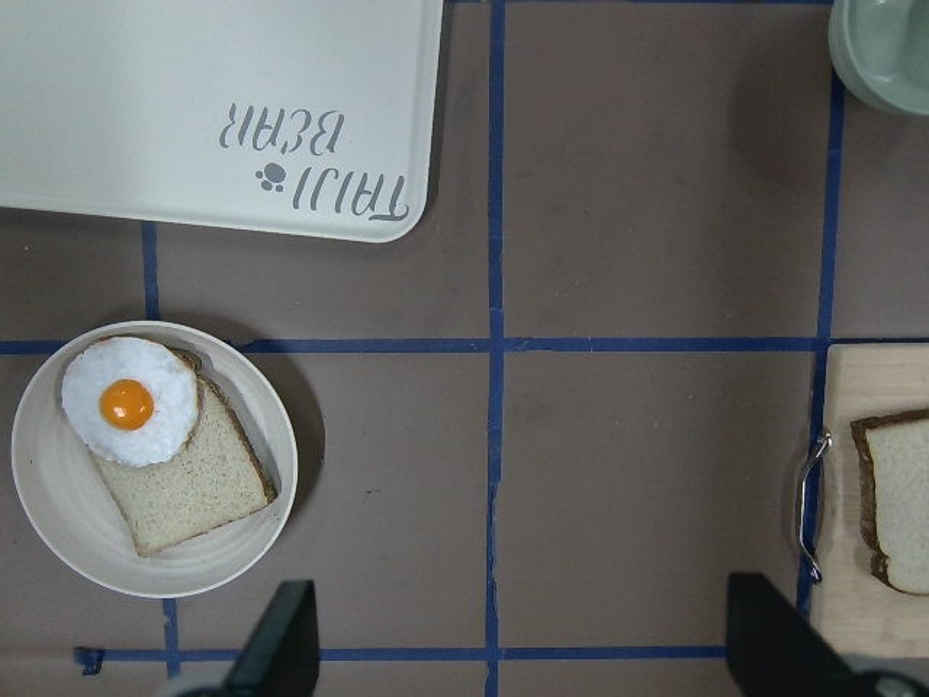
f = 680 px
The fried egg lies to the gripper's left.
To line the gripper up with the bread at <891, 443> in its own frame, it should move 28.7 cm right and 4.4 cm down.
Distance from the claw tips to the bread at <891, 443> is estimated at 42.6 cm.
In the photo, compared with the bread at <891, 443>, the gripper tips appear lower.
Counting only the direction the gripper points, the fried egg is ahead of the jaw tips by 29.5 cm.
